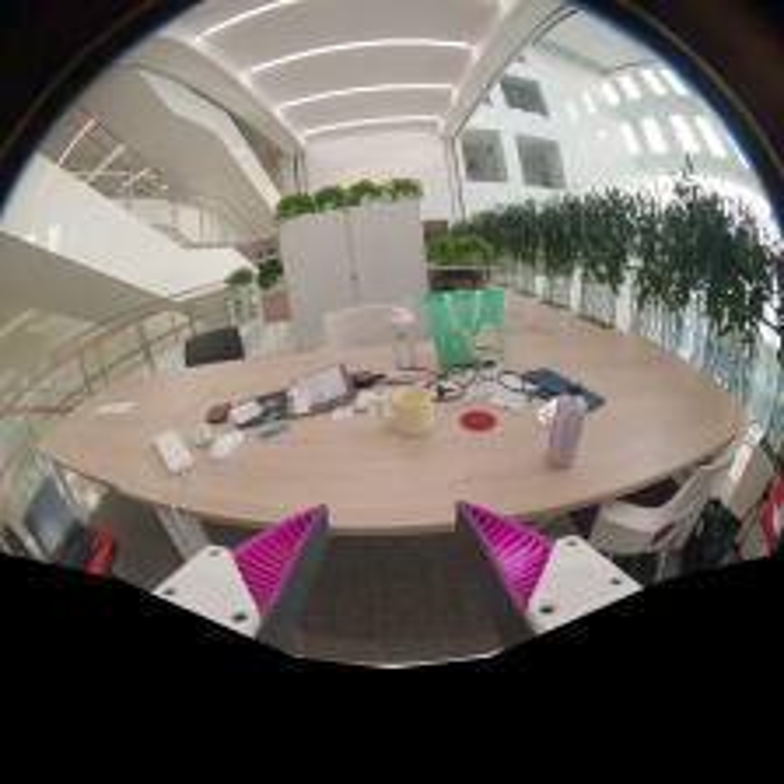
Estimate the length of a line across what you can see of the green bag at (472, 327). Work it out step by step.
Real size ≈ 24.0 cm
Edge pixels: (432, 327), (502, 327)
Size in pixels = 502 - 432 = 70 px
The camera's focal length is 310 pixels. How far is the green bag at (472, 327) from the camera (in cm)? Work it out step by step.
Depth = focal length · real size / size in pixels = 310 · 24.0 / 70 = 106.3 cm
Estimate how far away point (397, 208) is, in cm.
285.9
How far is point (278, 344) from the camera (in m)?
3.941
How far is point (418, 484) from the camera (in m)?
0.556
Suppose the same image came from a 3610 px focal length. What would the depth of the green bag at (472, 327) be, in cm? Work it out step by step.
Depth = focal length · real size / size in pixels = 3610 · 24.0 / 70 = 1237.7 cm
